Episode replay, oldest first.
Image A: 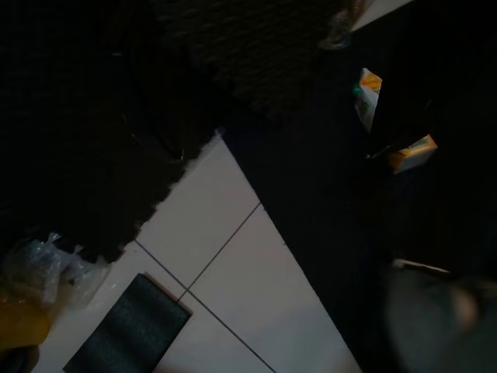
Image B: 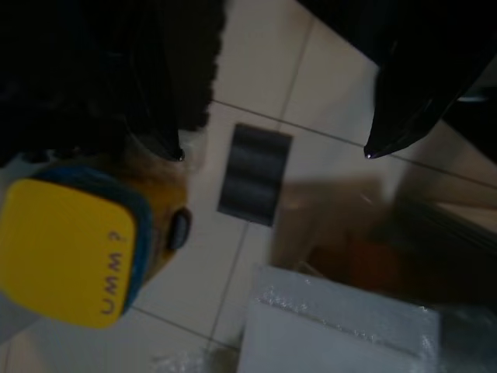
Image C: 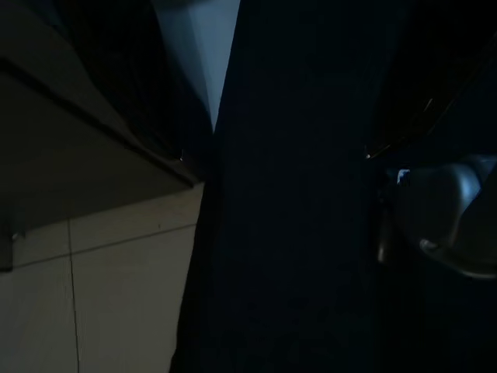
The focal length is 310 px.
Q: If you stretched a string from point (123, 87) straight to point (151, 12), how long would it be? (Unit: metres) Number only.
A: 0.020
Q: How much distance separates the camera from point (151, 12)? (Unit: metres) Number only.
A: 0.074
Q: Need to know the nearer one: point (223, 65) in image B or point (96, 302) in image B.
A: point (96, 302) in image B
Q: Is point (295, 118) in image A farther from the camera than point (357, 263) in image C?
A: yes
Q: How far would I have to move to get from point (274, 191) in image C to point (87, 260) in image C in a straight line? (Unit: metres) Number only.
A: 0.498
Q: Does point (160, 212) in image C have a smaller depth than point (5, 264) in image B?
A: no
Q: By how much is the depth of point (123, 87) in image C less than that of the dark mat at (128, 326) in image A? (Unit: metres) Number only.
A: 0.513
